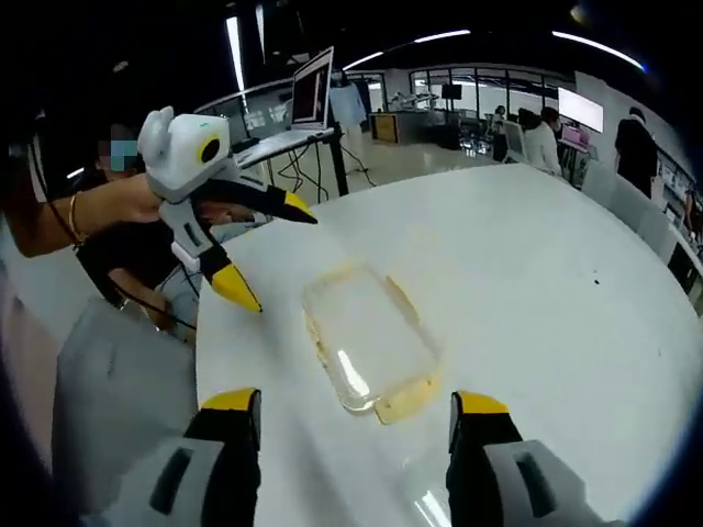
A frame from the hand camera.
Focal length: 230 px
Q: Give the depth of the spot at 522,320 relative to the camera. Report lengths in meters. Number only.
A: 0.218
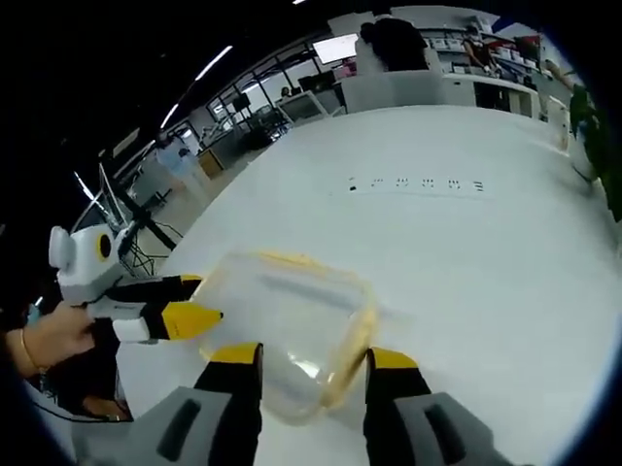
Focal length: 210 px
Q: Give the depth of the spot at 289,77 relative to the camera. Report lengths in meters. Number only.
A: 3.645
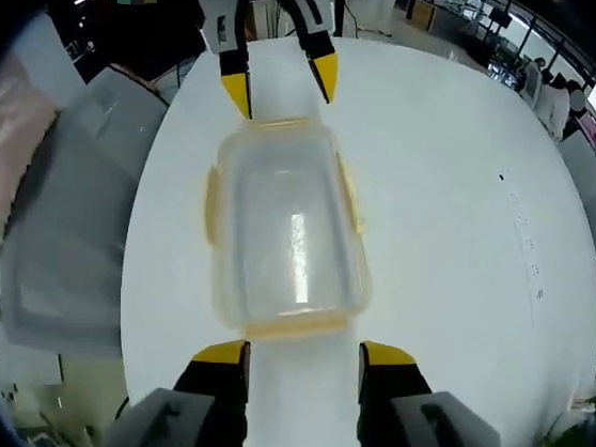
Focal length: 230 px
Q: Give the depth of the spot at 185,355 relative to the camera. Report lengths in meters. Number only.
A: 0.183
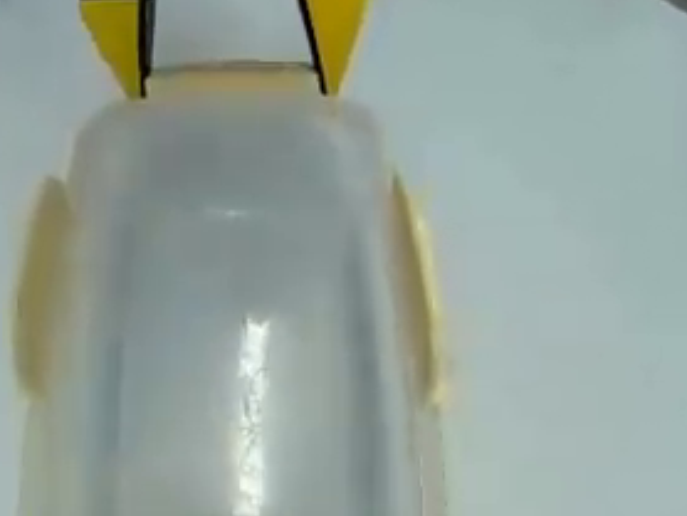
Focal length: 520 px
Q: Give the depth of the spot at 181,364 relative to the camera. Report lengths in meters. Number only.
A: 0.187
